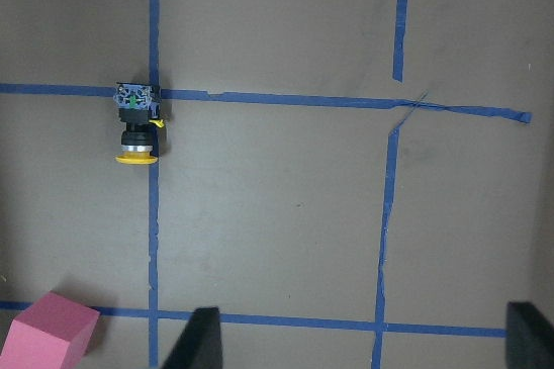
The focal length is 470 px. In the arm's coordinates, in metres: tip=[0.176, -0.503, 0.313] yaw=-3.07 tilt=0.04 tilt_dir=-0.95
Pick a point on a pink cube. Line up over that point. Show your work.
Pink cube: pixel (48, 337)
Where the gripper would land: (346, 179)
Error right in the picture ≈ -0.289 m
Error up in the picture ≈ -0.139 m
Picture right, in the arm's axes = (cos(yaw), sin(yaw)) = (cos(-3.07), sin(-3.07)) = (-0.997, -0.072)
Picture up, in the arm's axes = (-sin(yaw), cos(yaw)) = (0.072, -0.997)
Move = error right × picture right + error up × picture up = -0.289 × (-0.997, -0.072) + (-0.139) × (0.072, -0.997) = (0.278, 0.159) m
New position = tip + move = (0.176, -0.503) + (0.278, 0.159) = (0.454, -0.344) m
Distance to move = √(0.278² + 0.159²) = 0.320 m
Already lined up (within 0.02 m)? 0.320 ≥ 0.02, so no
